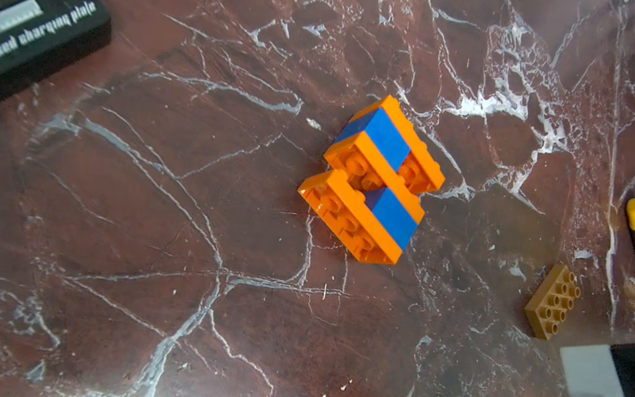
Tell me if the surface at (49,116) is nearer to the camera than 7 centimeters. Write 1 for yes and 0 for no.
0
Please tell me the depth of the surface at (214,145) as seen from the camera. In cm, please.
About 17.7 centimeters
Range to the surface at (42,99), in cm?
About 13.3 centimeters
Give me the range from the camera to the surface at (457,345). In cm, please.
About 26.9 centimeters
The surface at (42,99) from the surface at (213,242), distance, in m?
About 0.100 meters
